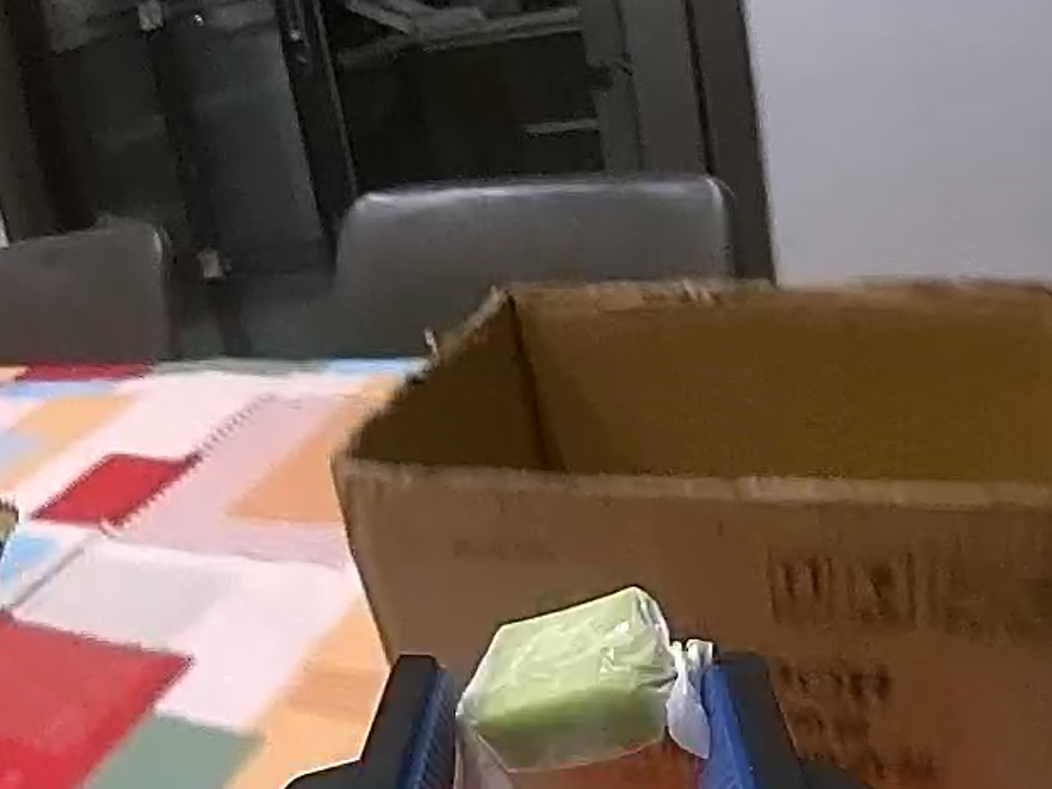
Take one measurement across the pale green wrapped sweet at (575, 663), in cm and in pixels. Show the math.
True size ≈ 2.0 cm
Opposite edges: (561, 609), (601, 764)
Size in the image = √((601 - 561)² + (764 - 609)²) = 160 px
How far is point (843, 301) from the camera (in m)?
0.38
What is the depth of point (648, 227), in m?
0.79
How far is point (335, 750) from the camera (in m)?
0.42
